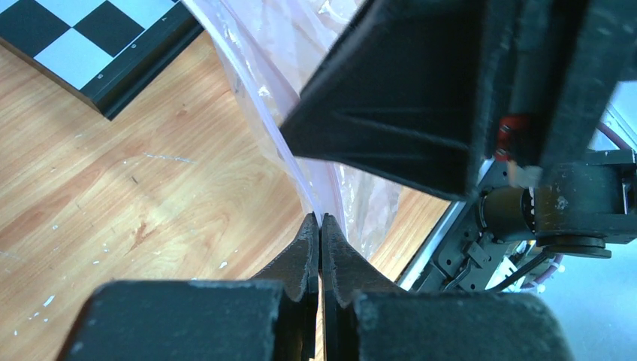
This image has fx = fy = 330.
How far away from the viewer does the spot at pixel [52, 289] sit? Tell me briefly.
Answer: The estimated depth of the spot at pixel [52, 289] from the camera is 24.1cm.
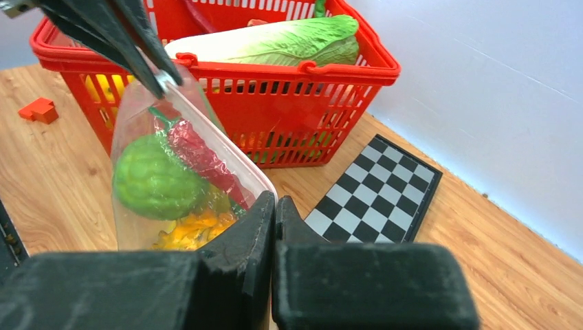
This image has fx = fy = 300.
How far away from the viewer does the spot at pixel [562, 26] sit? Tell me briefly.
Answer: The estimated depth of the spot at pixel [562, 26] from the camera is 46.8cm.
